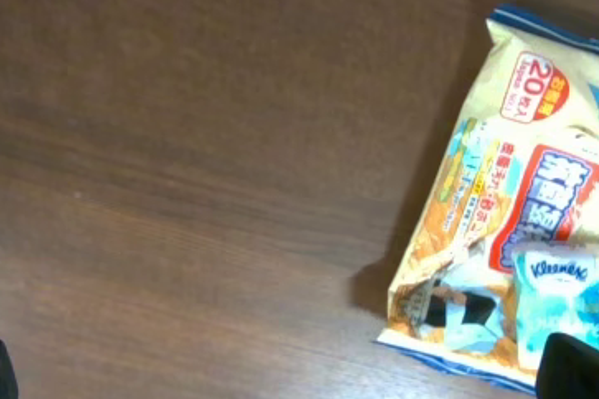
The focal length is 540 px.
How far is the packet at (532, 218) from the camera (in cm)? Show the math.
Real size ≈ 22.2 cm
Edge pixels: (476, 374), (598, 41)
Size in the image = √((598 − 476)² + (374 − 41)²) = 355 px
Distance = focal length × real size / size in the image = 540 × 22.2 / 355 = 33.8 cm
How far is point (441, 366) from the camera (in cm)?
35.6
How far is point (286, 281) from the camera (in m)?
0.34
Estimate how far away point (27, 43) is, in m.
0.30
